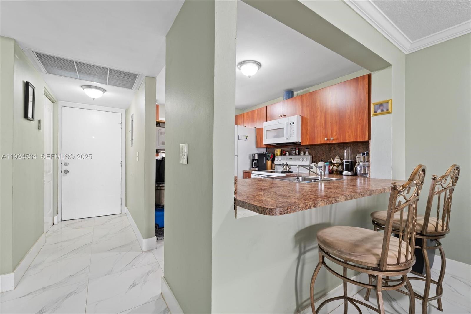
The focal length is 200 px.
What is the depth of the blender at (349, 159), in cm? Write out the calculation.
Endpoints: (348, 147), (348, 175)
True size ≈ 37.4 cm
Size in pixels = 175 − 147 = 28 px
Distance from the camera = focal length × true size ÷ size in pixels = 200 × 37.4 ÷ 28 = 267.1 cm
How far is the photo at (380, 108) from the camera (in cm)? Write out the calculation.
Endpoints: (371, 109), (391, 106)
True size ≈ 23.3 cm
Size in pixels = √((391 − 371)² + (109 − 106)²) = 20 px
Distance from the camera = focal length × true size ÷ size in pixels = 200 × 23.3 ÷ 20 = 233.0 cm
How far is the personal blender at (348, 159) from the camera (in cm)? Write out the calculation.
Endpoints: (348, 147), (348, 175)
True size ≈ 37.3 cm
Size in pixels = 175 − 147 = 28 px
Distance from the camera = focal length × true size ÷ size in pixels = 200 × 37.3 ÷ 28 = 266.4 cm
